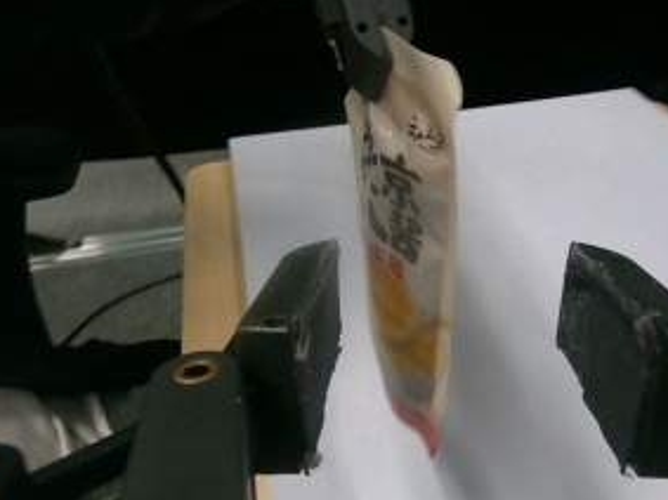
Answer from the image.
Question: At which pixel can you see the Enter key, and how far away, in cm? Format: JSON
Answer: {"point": null, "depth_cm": null}

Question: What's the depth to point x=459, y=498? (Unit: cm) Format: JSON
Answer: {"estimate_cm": 27.0}

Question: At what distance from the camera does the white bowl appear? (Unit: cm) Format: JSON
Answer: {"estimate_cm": null}

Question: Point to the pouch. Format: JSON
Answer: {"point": [409, 260]}

